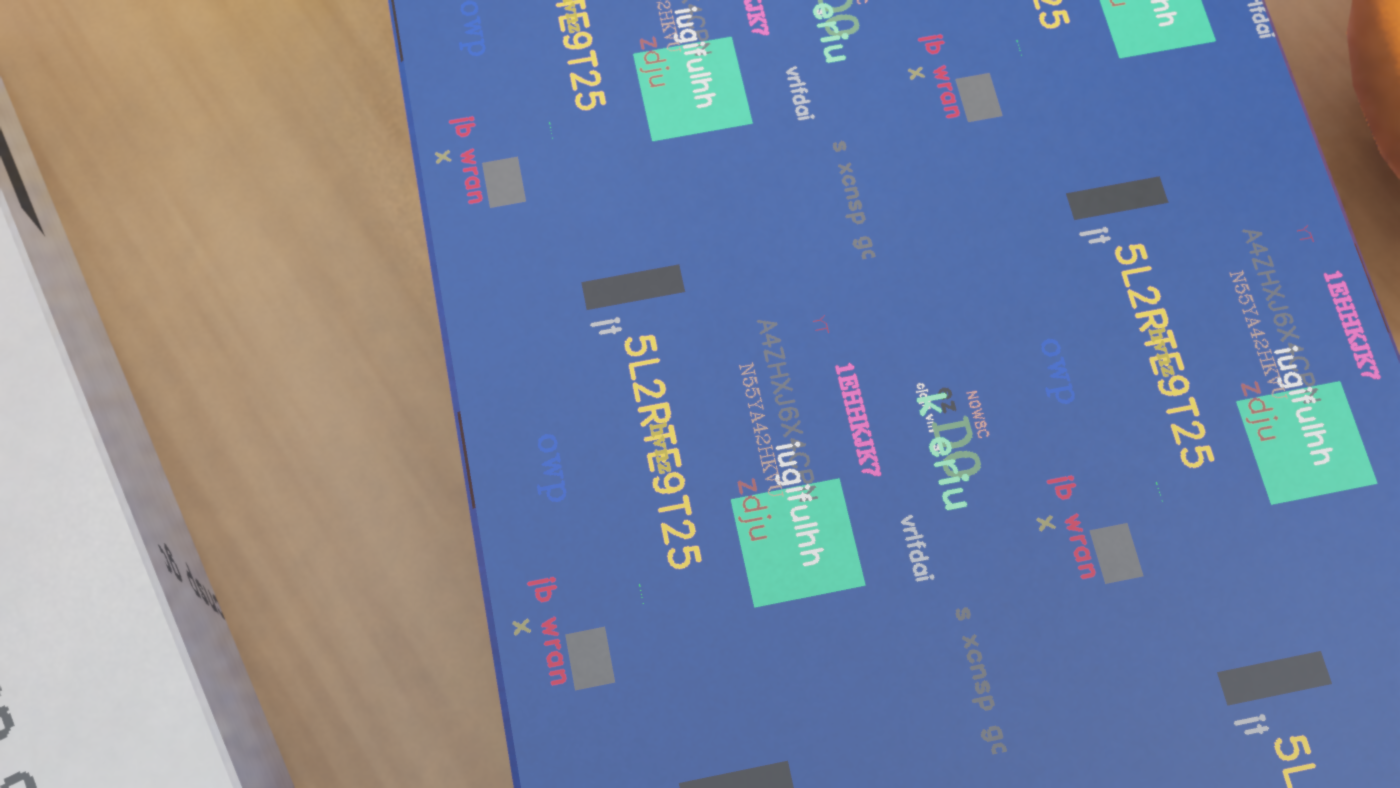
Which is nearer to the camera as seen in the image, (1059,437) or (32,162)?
(1059,437)

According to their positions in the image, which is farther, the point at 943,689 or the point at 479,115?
the point at 479,115

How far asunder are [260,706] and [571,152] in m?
0.095

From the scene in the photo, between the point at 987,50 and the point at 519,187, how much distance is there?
58 mm

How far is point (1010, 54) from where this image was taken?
19.9cm

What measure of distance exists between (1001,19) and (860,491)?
0.062 metres

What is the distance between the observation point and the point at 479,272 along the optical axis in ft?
0.619

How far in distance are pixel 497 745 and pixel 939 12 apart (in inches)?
4.58

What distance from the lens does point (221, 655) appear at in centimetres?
22.3

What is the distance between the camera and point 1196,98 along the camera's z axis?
0.646ft

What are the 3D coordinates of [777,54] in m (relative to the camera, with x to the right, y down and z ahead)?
(0.009, -0.041, 0.199)

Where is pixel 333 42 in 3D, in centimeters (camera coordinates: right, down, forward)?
(-6.1, -5.8, 27.6)

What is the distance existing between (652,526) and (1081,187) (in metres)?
0.064

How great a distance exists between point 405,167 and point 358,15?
3.0cm

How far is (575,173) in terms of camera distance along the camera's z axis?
0.193 m

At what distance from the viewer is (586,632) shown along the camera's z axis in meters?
0.174

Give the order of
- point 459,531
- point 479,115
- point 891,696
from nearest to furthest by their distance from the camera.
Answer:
point 891,696 < point 479,115 < point 459,531

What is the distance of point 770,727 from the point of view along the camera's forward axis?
0.170 meters

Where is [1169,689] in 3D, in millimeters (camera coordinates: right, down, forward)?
(48, 30, 172)

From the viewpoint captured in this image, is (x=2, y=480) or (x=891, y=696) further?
(x=2, y=480)

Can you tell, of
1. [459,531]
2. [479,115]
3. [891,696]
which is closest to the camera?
[891,696]

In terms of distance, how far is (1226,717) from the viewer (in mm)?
171

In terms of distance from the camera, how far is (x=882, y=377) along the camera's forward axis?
18.4 cm
